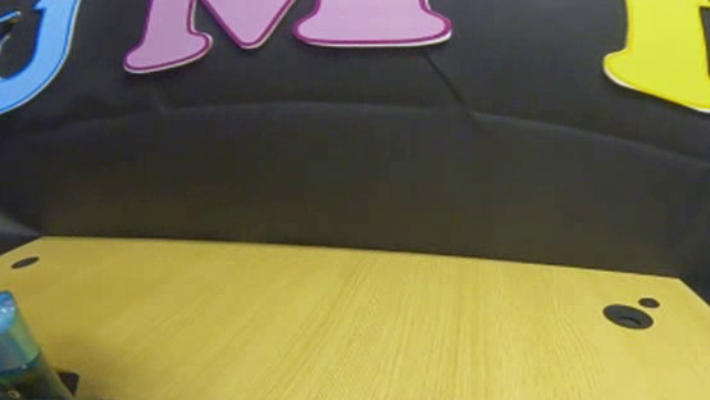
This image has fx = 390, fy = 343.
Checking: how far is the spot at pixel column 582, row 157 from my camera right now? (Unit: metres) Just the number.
0.397
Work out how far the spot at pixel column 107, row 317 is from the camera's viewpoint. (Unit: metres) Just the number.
0.310
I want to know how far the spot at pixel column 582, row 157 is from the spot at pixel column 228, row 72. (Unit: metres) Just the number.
0.426
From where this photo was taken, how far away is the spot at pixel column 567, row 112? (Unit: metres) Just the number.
0.380
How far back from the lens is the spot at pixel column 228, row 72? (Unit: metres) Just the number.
0.433
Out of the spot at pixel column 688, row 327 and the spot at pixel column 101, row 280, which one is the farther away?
spot at pixel column 101, row 280
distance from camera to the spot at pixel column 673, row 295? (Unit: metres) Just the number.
0.367
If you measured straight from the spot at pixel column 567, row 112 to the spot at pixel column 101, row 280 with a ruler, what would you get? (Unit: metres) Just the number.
0.594
